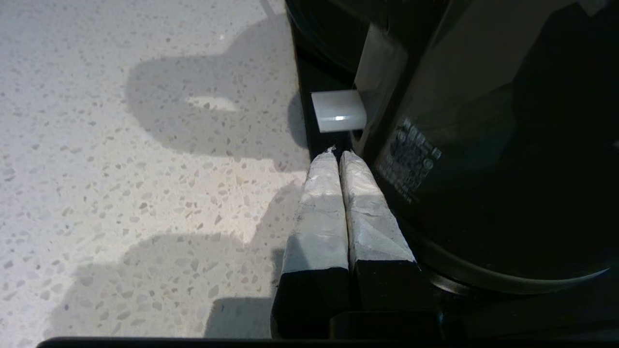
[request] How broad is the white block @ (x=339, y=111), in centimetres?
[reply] 2.0 centimetres
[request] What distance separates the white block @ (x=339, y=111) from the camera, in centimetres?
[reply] 12.1 centimetres
